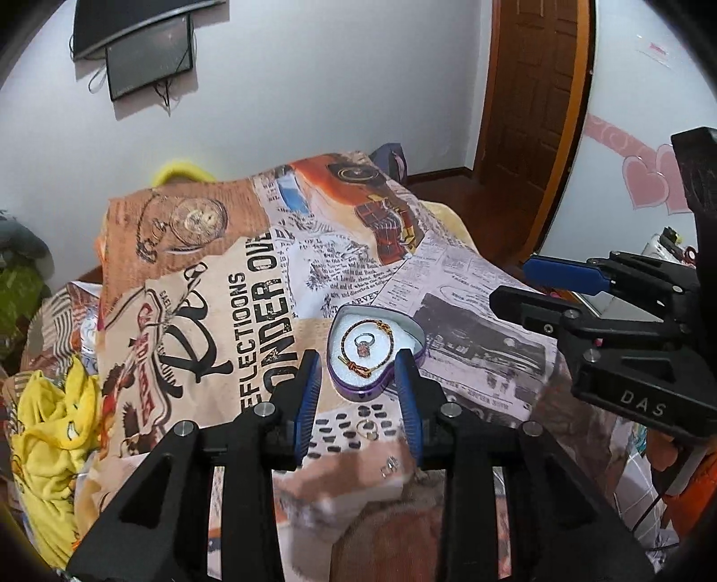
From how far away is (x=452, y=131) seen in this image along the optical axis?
1.738 m

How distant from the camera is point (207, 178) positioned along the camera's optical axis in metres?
1.124

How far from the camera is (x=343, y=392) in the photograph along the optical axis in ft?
0.812

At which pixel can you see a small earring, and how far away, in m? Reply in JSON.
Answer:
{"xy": [389, 466], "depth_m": 0.197}

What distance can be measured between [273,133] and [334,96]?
37.6cm

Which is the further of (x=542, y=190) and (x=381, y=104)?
(x=542, y=190)

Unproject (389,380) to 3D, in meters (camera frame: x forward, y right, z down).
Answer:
(0.257, 0.029, 0.090)

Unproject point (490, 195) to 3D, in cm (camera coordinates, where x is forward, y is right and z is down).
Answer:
(185.5, 100.1, -71.1)

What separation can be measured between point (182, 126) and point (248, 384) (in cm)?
126.3

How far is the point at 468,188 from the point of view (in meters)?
1.912

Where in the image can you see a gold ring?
[366, 430]

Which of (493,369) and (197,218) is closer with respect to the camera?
(493,369)

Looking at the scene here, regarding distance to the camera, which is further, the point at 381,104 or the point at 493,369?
the point at 381,104

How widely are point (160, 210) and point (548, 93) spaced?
2.018 m

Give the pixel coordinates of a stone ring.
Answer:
[364, 344]

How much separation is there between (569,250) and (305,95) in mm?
1463

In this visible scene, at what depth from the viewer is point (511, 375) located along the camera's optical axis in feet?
0.804

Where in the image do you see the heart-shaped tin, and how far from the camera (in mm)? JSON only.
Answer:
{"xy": [415, 329], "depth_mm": 273}

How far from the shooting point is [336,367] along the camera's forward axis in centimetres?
25.2

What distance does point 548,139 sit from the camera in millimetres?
1258

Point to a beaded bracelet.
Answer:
(389,354)

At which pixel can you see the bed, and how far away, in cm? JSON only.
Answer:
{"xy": [470, 286], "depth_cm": 34.9}

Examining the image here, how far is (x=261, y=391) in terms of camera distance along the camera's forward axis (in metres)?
0.241
